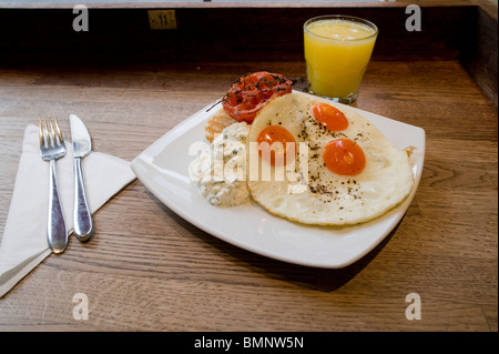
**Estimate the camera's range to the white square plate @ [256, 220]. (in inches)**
Approx. 16.0 inches

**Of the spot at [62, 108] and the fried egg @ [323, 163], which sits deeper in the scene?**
The spot at [62, 108]

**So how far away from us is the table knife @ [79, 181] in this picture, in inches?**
Approx. 18.2 inches

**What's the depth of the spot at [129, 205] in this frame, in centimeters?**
Approx. 45.4 centimeters

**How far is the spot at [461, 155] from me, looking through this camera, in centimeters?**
Approx. 49.5 centimeters

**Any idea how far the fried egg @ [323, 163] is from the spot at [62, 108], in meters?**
Approx. 0.388 meters

